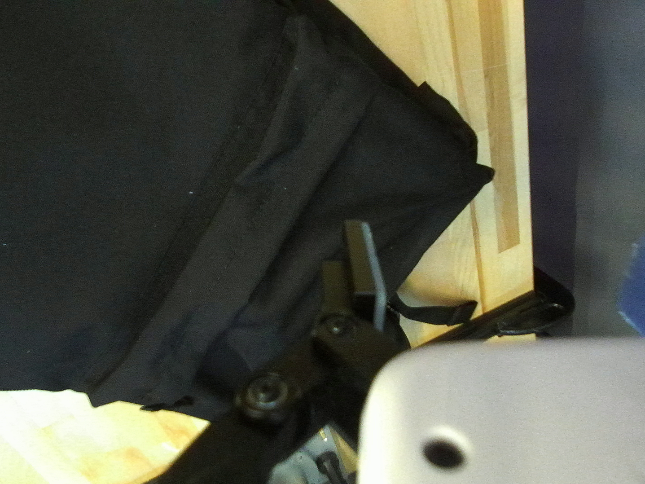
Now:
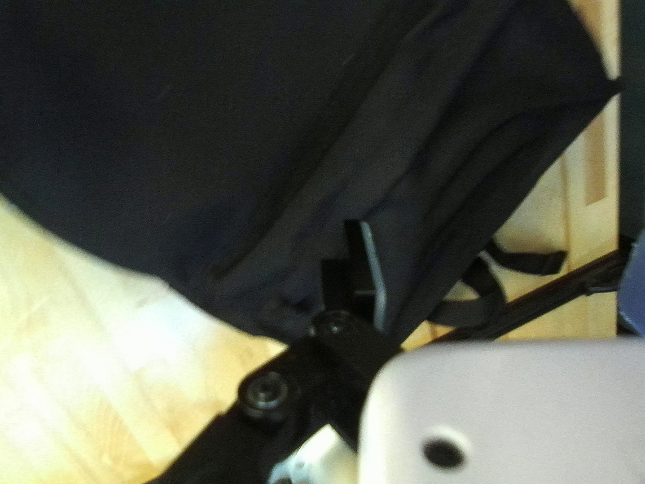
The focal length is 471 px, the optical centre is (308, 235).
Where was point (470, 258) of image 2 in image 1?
hidden
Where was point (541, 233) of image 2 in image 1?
[453, 281]
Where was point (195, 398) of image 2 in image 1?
[108, 447]
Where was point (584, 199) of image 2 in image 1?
[497, 246]
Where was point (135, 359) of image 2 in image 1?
[43, 417]
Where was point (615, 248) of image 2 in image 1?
[531, 289]
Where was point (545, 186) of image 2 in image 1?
[454, 237]
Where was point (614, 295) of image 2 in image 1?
[532, 330]
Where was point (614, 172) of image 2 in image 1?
[526, 221]
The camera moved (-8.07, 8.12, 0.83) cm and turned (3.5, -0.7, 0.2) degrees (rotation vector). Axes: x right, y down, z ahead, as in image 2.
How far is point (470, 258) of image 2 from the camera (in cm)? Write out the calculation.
Same point in image 1: hidden, so can't triangulate
Depth ≈ 35.6 cm
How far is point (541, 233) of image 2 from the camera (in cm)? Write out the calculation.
Same point in image 1: (453, 281)
Lens distortion: small
With the camera's turn undone = (453, 281) rotated by (-3.5, 0.7, -0.2) degrees = (461, 310)
Shift in x = 461 - 541 = -80 px
Pixels from centre = 461 - 308 = 153 px
Depth = (focal length × move right - pixels from centre × move ahead) / shift = (471 × (-8.07) - 153 × 0.83) / (-80) = (-3800.97 - 126.99) / (-80) = -3927.96 / (-80) = 49.1 cm
